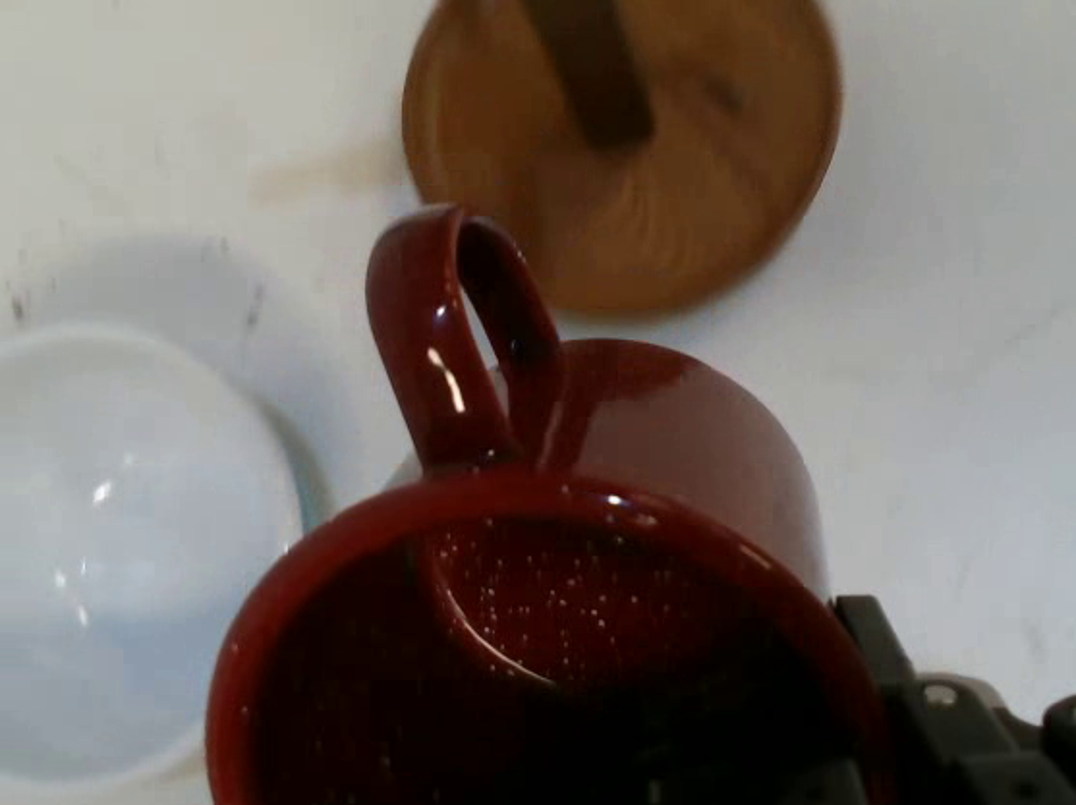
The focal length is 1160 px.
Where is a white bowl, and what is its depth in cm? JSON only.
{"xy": [109, 549], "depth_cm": 42.1}
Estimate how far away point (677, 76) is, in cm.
39.5
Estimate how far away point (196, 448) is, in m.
0.42
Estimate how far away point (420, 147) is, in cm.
40.6
